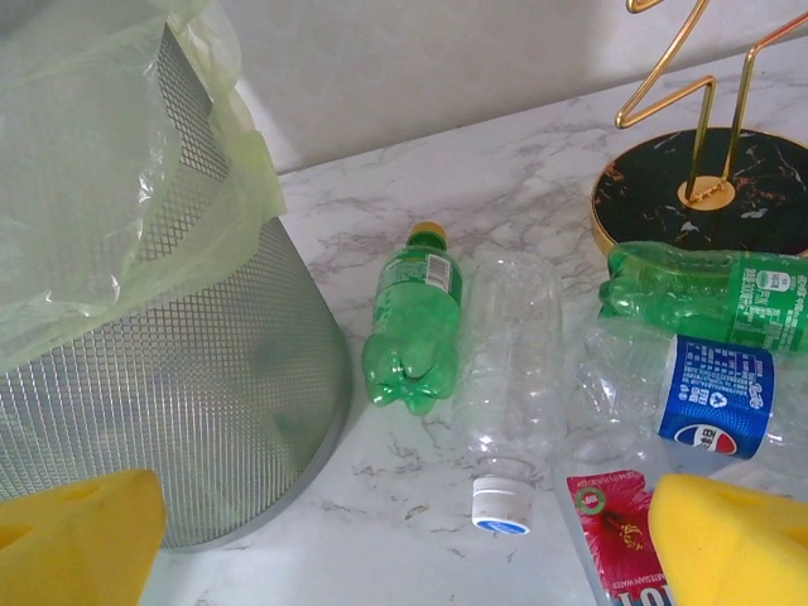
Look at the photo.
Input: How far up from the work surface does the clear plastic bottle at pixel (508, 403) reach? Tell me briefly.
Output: Its top is 0.043 meters up.
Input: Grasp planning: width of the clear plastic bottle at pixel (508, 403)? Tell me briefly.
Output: About 0.065 meters.
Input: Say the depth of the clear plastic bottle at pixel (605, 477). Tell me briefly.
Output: Roughly 0.232 meters from the viewpoint.
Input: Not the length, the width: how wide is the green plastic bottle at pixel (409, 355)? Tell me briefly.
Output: Maybe 0.057 meters.
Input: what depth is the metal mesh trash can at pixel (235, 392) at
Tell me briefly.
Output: 0.252 meters.
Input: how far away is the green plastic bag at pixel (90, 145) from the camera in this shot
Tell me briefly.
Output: Close to 0.131 meters.
